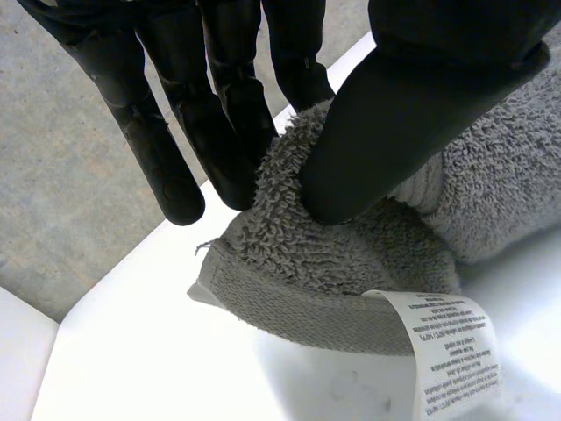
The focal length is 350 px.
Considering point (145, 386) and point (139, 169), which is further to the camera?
point (139, 169)

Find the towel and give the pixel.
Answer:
(350, 254)

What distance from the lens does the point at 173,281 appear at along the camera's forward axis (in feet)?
1.552

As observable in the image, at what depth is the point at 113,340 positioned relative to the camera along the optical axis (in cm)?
44.7

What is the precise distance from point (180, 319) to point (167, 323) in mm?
22

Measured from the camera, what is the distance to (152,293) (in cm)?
48.2

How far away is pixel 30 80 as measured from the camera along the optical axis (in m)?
0.551

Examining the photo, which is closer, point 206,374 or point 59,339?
point 206,374

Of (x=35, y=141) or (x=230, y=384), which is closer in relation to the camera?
(x=230, y=384)

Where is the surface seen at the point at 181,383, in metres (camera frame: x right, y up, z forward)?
(-0.090, -0.155, 0.311)

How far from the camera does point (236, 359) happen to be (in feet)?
0.965

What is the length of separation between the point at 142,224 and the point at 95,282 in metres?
0.141

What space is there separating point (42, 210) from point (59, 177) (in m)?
0.064

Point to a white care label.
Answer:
[443,351]

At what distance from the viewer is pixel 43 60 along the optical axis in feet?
1.813

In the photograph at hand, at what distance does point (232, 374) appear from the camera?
0.284m

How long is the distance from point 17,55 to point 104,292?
1.331 ft

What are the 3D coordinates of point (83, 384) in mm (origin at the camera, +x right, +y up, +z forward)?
(-237, -205, 409)

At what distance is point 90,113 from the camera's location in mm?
596
